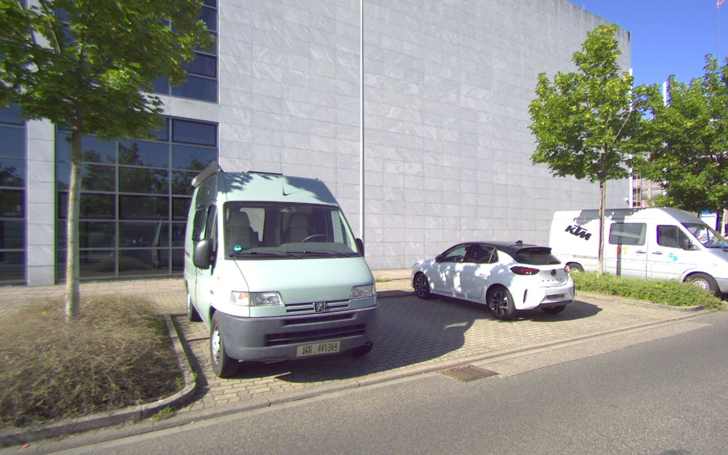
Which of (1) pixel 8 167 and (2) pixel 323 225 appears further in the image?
(1) pixel 8 167

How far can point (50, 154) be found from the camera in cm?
1201

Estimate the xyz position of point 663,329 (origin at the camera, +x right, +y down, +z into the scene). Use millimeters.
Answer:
(5089, 1660, 6649)

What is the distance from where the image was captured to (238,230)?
593 cm

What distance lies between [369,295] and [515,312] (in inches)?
178

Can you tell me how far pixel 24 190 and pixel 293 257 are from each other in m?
11.5

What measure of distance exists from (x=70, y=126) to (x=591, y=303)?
1024cm

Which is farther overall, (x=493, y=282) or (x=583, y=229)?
(x=583, y=229)

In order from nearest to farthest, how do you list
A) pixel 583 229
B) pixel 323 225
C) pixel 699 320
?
pixel 323 225, pixel 699 320, pixel 583 229

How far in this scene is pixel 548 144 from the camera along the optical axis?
1107cm

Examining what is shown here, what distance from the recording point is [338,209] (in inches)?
226

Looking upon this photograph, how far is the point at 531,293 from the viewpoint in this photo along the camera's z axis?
725 cm

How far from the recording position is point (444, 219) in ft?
64.3

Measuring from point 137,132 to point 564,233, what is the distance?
510 inches

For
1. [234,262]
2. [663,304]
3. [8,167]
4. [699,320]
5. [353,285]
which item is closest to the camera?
[234,262]

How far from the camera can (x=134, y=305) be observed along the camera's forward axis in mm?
6292

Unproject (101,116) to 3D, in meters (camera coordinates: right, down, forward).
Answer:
(-3.42, -1.39, 5.28)

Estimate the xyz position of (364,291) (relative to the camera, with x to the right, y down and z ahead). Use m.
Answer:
(0.00, 0.72, 4.66)

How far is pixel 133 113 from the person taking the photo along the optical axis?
5988 mm

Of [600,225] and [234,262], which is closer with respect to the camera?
[234,262]

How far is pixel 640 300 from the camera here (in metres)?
9.27

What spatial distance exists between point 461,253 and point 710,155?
1316 centimetres

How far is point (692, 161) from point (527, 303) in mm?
15349
